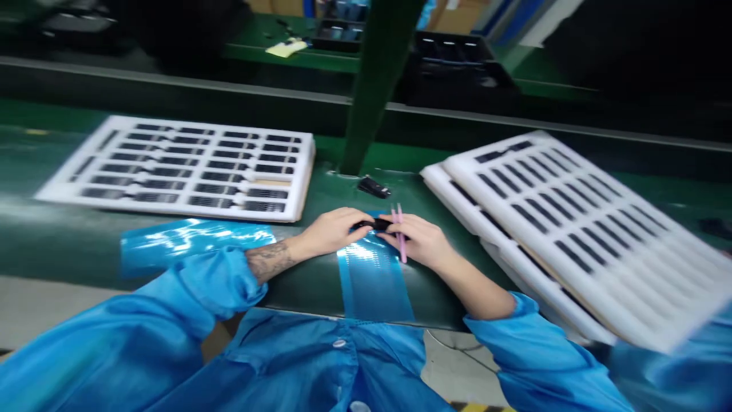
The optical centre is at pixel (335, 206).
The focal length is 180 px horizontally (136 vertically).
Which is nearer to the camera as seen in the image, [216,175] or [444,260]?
[444,260]

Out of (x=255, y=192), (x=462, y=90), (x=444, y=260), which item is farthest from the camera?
(x=462, y=90)

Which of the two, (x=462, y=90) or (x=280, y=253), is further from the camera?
(x=462, y=90)

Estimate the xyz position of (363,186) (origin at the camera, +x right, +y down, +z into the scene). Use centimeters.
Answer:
(6.1, -5.9, 39.0)

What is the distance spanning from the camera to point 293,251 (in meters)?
0.278

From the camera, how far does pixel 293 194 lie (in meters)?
0.326

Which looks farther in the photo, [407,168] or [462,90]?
[462,90]

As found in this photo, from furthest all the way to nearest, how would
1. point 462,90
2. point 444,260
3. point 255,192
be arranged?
1. point 462,90
2. point 255,192
3. point 444,260

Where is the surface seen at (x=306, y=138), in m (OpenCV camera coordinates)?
(-0.059, -0.193, 0.381)

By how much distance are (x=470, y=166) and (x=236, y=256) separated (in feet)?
1.452

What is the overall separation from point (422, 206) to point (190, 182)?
470mm

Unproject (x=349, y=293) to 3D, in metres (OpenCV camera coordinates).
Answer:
(0.024, 0.194, 0.304)

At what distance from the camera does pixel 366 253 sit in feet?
1.102

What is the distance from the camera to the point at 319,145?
498 mm

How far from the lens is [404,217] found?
1.020 feet

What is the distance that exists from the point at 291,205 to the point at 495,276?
17.17 inches

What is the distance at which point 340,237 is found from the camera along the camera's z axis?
28.4 cm

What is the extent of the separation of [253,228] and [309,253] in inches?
5.52

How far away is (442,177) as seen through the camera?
1.169ft

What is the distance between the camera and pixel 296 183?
13.11 inches

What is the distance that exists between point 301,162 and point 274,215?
0.147 meters

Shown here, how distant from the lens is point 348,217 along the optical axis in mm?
294

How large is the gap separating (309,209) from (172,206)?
0.226 metres
